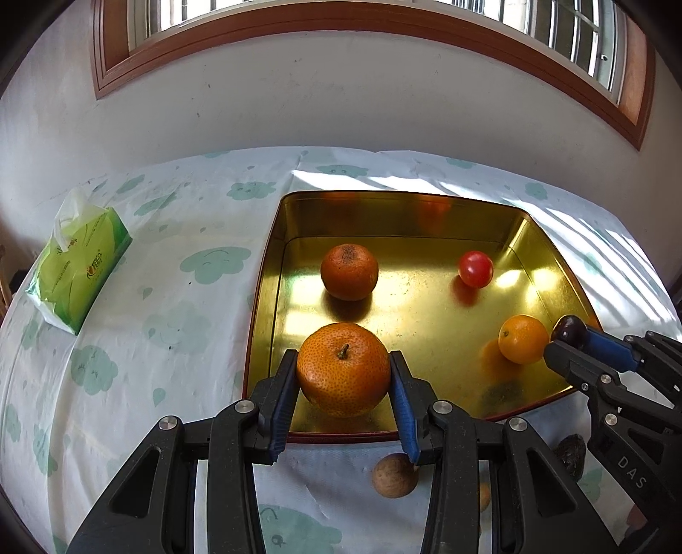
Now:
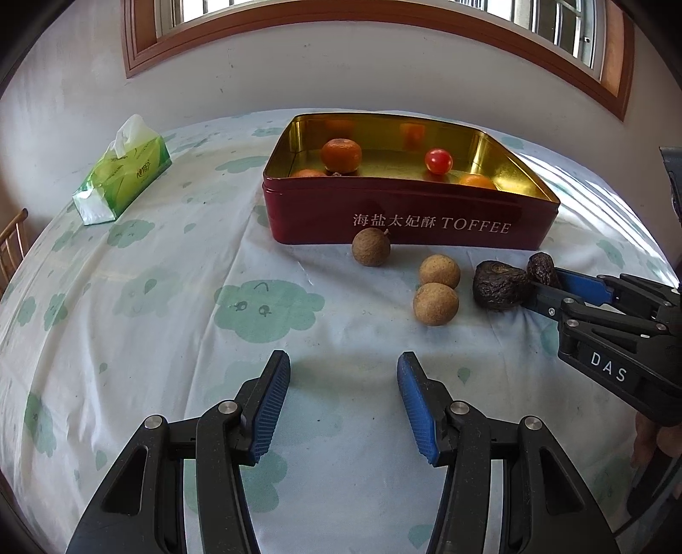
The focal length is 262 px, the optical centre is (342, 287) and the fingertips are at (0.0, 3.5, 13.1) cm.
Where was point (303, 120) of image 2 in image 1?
[295, 200]
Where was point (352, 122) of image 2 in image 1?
[357, 199]
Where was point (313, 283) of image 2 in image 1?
[328, 516]
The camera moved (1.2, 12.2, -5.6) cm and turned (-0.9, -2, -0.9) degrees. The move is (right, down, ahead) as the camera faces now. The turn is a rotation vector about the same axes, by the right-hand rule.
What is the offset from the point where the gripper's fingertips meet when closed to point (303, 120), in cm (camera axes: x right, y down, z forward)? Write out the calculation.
Same point in image 1: (295, 200)
Lens distortion: too large to triangulate
Depth ≈ 25.8 cm
Right of the camera ≈ -4.5 cm
Down from the camera ≈ -19.5 cm
Offset = (right, down, depth) − fingertips = (-4.5, -19.5, 25.8) − (0.0, 3.5, 13.1) = (-4.5, -23.0, 12.7) cm
Between the fingers? no
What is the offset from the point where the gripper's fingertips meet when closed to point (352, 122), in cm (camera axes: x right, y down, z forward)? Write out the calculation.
Same point in image 1: (357, 199)
Lens distortion: too large to triangulate
Depth ≈ 26.5 cm
Right of the camera ≈ 1.2 cm
Down from the camera ≈ -19.5 cm
Offset = (right, down, depth) − fingertips = (1.2, -19.5, 26.5) − (0.0, 3.5, 13.1) = (1.2, -23.0, 13.4) cm
Between the fingers? no
